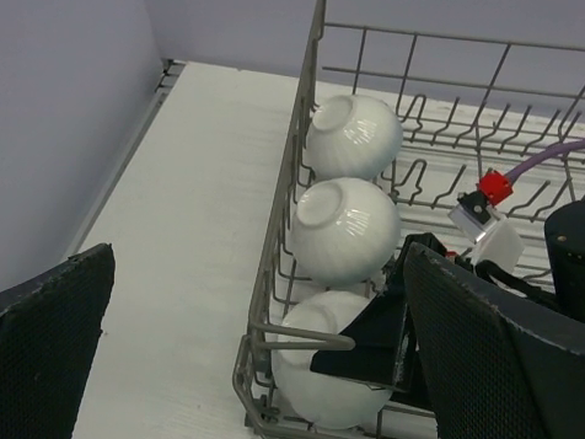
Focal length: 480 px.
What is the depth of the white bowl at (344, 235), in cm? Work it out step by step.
Physical span: about 10.5 cm
Opposite edges: (291, 233), (400, 233)
Span in pixels = 400 - 291 = 109 px
Depth = focal length * physical span / span in pixels = 480 * 10.5 / 109 = 46.2 cm
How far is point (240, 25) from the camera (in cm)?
71.7
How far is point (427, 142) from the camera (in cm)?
66.4
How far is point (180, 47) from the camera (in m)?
0.776
